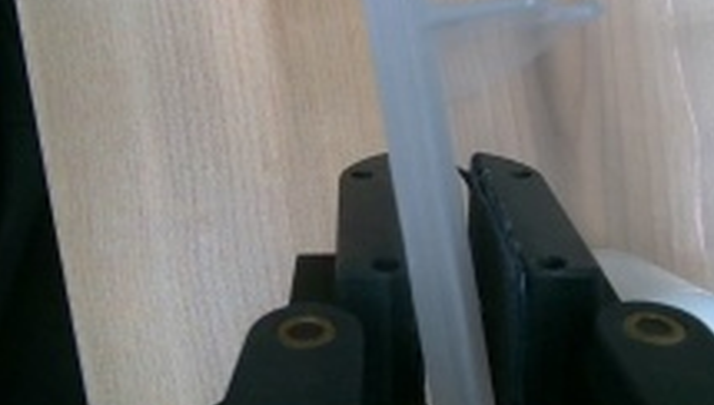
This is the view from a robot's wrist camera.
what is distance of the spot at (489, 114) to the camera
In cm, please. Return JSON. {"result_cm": 16.2}
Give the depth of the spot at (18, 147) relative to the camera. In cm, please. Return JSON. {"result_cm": 22.0}
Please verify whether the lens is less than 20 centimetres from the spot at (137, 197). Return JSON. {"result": true}
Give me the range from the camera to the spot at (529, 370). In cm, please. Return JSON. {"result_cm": 7.2}
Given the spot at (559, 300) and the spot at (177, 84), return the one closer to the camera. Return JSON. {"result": "spot at (559, 300)"}
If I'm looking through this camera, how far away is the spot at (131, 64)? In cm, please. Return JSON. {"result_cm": 16.6}
